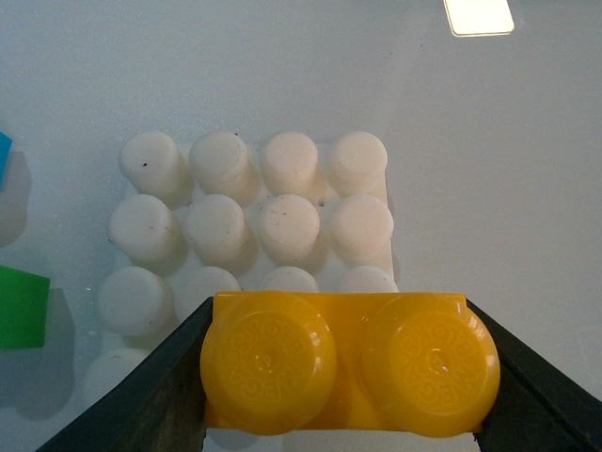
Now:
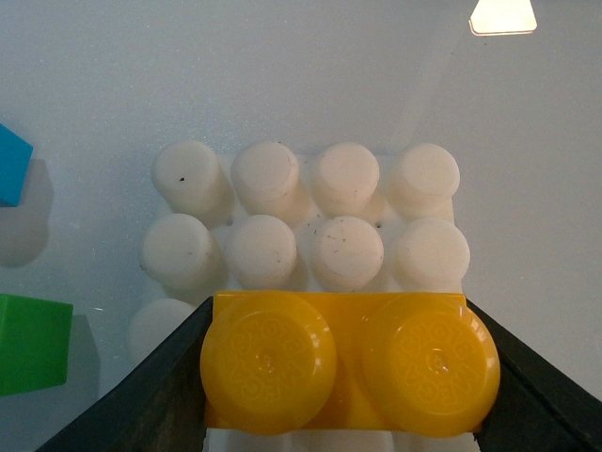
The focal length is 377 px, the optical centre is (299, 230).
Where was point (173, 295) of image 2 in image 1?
[138, 265]
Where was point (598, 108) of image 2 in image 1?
[516, 101]
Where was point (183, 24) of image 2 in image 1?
[150, 28]
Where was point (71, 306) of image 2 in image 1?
[48, 279]
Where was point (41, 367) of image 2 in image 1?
[21, 329]
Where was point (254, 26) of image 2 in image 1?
[215, 30]
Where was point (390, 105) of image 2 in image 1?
[336, 100]
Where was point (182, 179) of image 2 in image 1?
[145, 164]
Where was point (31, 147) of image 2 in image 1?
[10, 140]
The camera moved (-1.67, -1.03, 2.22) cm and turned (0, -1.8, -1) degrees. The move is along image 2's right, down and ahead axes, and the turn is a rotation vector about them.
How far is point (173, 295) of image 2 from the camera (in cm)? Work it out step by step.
In image 1: (138, 265)
Lens distortion: small
With the camera's turn undone = (138, 265) rotated by (0, 1.8, 1) degrees = (151, 262)
Disparity in y = 262 - 295 = -33 px
Pixels from centre = 262 - 230 = 32 px
Depth = (focal length * move down - pixels from centre * move ahead) / disparity = (377 * (-1.03) - 32 * 2.22) / (-33) = (-388.31 - 71.04) / (-33) = -459.35 / (-33) = 13.9 cm
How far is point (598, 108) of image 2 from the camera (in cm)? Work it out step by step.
In image 1: (516, 101)
Lens distortion: small
With the camera's turn undone = (516, 101) rotated by (0, 1.8, 1) degrees = (534, 103)
Disparity in x = 534 - 598 = -64 px
Pixels from centre = 534 - 299 = 235 px
Depth = (focal length * move right - pixels from centre * move ahead) / disparity = (377 * (-1.67) - 235 * 2.22) / (-64) = (-629.59 - 521.7) / (-64) = -1151.29 / (-64) = 18.0 cm
